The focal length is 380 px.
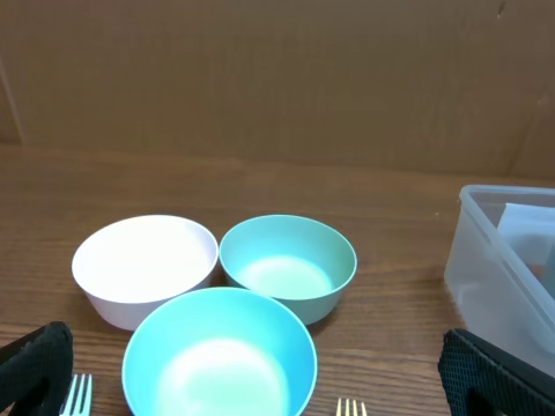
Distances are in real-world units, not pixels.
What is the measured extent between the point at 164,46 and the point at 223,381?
1.532 ft

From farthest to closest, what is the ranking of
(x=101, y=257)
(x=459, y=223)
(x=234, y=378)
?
(x=459, y=223) → (x=101, y=257) → (x=234, y=378)

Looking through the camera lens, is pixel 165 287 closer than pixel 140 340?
No

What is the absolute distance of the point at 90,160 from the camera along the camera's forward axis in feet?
1.93

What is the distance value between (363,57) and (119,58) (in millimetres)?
357

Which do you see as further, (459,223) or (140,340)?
(459,223)

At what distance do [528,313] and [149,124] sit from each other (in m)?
0.55

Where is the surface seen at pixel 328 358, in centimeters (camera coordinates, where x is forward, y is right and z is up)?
(29.4, 4.0, -11.8)

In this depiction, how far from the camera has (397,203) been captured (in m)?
0.52

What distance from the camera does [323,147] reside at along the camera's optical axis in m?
0.61

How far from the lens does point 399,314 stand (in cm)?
34.1

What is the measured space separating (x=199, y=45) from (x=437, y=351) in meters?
0.48

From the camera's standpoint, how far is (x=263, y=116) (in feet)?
1.92

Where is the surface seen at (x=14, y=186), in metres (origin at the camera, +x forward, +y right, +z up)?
(0.496, -0.361, 0.030)

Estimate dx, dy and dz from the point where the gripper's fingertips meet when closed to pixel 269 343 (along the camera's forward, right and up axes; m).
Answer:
(0.183, 0.000, -0.067)

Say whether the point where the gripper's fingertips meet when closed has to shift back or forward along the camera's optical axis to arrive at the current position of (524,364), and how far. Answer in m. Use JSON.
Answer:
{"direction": "back", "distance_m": 0.020}

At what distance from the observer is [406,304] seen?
1.156ft

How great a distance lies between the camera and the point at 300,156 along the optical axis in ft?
2.03

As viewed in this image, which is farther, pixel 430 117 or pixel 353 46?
pixel 430 117

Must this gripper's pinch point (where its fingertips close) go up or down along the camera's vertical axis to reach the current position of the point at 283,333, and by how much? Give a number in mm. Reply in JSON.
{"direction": "down", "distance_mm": 56}

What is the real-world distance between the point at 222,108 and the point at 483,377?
1.808 ft

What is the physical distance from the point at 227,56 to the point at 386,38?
0.23 metres

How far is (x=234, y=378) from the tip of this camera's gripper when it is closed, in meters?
0.19

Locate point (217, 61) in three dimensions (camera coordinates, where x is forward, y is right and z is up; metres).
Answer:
(0.545, -0.087, 0.214)

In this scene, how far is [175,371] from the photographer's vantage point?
0.26 m

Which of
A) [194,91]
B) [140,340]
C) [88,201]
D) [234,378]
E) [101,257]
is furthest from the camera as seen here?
[194,91]

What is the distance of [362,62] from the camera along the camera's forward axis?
54.3 centimetres
